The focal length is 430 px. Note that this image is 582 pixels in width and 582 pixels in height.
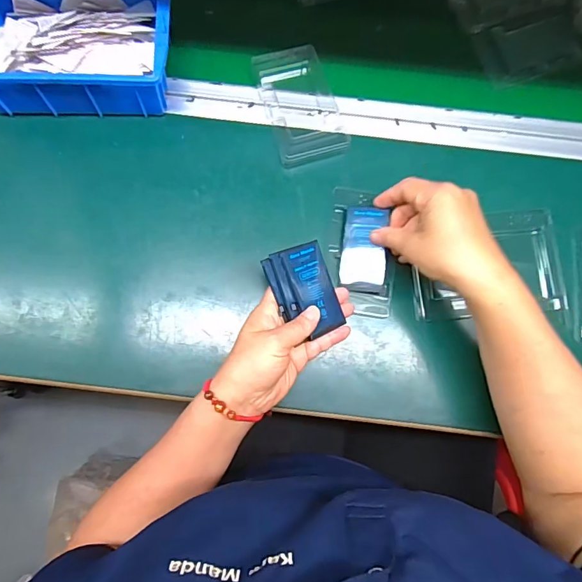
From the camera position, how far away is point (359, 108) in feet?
1.612

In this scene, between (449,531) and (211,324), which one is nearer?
(449,531)

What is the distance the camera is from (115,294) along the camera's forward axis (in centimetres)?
43.1

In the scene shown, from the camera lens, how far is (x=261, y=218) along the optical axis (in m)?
0.455

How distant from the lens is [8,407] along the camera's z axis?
107.8 cm

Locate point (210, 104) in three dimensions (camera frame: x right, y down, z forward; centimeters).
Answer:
(-9.1, -20.6, 48.0)

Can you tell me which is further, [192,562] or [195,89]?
[195,89]

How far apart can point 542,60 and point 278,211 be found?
1.105ft

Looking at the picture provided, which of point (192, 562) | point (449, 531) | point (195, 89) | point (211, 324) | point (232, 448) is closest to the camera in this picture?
point (192, 562)

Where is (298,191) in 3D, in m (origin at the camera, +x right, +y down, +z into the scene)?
(0.006, -0.104, 0.460)

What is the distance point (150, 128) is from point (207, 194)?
0.319ft

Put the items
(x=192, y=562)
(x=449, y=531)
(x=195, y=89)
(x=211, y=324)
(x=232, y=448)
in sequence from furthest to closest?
(x=195, y=89) → (x=211, y=324) → (x=232, y=448) → (x=449, y=531) → (x=192, y=562)

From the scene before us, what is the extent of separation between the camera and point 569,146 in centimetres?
50.7

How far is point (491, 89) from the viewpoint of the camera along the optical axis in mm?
509

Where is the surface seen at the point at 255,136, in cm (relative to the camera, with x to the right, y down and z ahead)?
(-4.0, -16.2, 46.2)

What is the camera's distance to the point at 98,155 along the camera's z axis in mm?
451

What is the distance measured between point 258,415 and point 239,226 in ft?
0.637

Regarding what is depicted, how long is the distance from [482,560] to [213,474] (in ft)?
0.708

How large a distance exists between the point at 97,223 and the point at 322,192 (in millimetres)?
237

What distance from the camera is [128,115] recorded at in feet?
1.489

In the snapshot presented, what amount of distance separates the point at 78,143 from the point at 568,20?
0.554 m

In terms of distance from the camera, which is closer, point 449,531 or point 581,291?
point 449,531

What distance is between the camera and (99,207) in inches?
17.32
